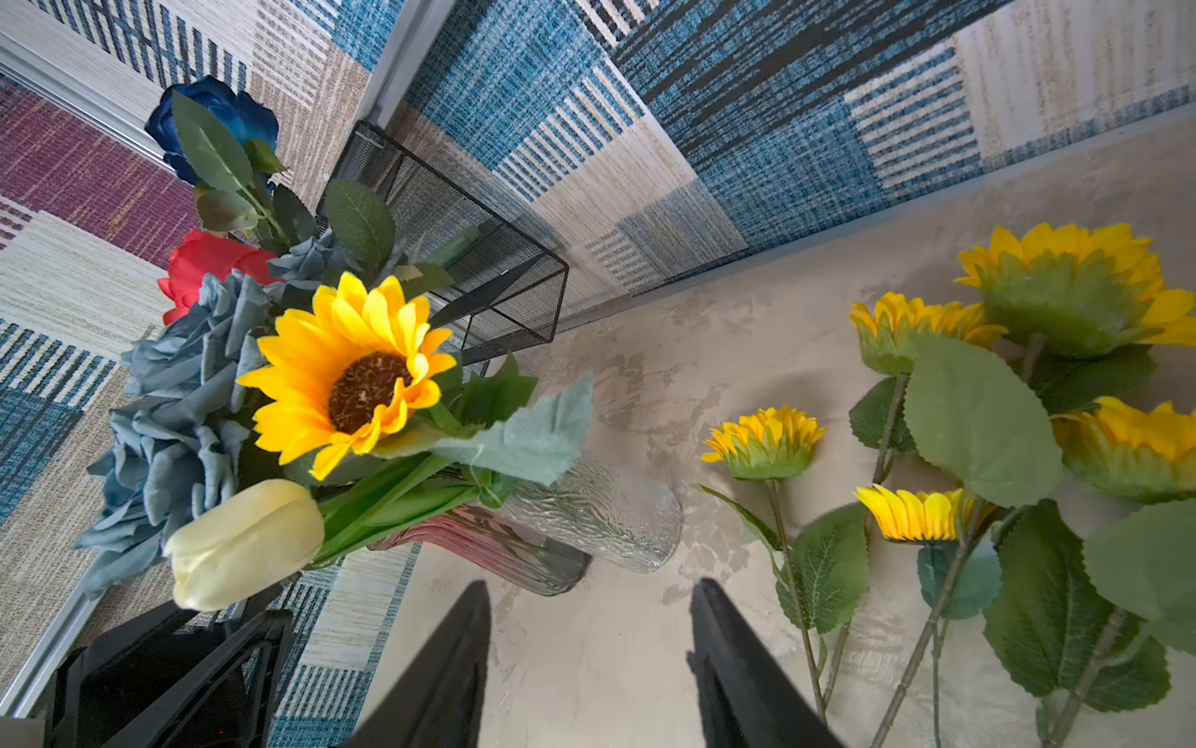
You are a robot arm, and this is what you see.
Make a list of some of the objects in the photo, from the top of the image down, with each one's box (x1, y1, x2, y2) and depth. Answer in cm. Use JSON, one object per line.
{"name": "dark blue rose", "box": [145, 76, 278, 185], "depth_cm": 29.9}
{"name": "red rose", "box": [158, 230, 275, 325], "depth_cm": 26.3}
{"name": "yellow sunflower", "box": [238, 272, 456, 480], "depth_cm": 17.5}
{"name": "yellow sunflower", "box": [850, 292, 1005, 376], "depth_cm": 28.6}
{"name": "yellow sunflower", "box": [701, 407, 826, 480], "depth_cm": 31.8}
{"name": "clear glass vase", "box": [495, 458, 681, 573], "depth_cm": 36.9}
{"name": "yellow sunflower", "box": [856, 484, 977, 542], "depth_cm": 24.3}
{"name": "clear glass vase", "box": [369, 506, 589, 596], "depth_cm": 43.5}

